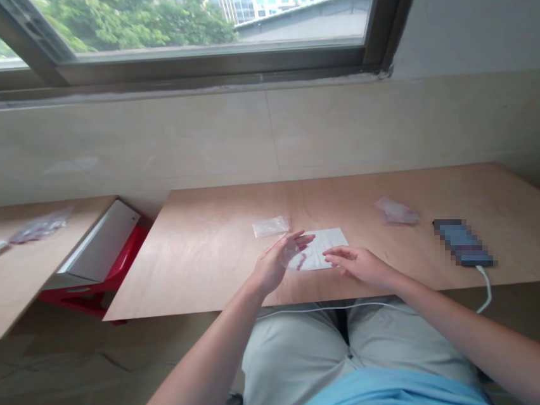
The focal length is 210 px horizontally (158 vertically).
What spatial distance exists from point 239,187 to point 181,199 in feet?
0.66

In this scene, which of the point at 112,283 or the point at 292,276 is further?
the point at 112,283

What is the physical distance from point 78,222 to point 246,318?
704 mm

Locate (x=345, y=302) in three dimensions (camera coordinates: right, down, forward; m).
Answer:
(0.202, 0.356, 0.521)

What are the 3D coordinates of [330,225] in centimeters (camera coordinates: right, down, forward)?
(17.3, 8.7, 56.6)

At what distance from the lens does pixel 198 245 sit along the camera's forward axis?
587 mm

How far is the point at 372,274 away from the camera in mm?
330

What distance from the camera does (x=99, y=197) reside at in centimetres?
84.6

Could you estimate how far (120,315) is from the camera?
45.7 cm

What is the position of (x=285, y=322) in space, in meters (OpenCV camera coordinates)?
(0.032, 0.337, 0.425)

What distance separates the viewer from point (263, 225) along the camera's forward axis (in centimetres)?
58.9

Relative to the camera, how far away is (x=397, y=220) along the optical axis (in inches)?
20.77

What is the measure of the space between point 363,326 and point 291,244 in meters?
0.28

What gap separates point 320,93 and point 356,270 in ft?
1.77

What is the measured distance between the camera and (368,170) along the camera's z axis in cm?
71.9

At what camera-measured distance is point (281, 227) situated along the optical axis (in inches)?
22.53

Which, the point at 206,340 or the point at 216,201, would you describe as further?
the point at 216,201

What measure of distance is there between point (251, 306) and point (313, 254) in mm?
223

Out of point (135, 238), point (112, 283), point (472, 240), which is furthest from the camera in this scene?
point (135, 238)

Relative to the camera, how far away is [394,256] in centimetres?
45.8

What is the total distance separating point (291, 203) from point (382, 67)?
500 millimetres

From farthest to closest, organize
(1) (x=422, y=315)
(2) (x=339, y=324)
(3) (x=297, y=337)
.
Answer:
(2) (x=339, y=324), (3) (x=297, y=337), (1) (x=422, y=315)
